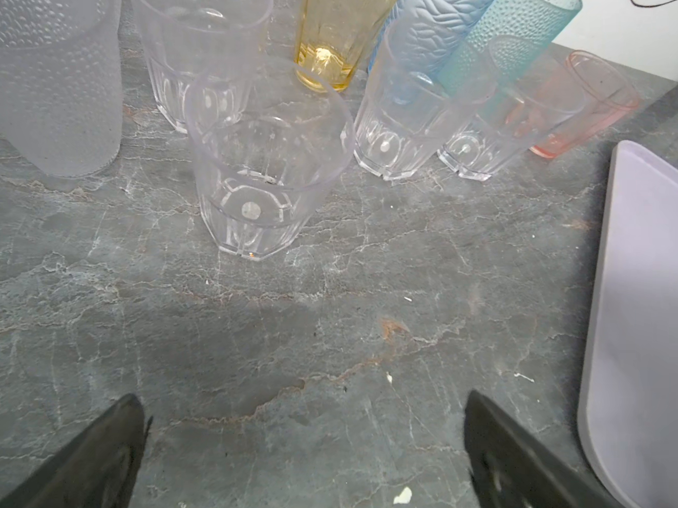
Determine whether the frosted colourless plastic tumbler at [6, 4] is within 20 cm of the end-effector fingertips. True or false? False
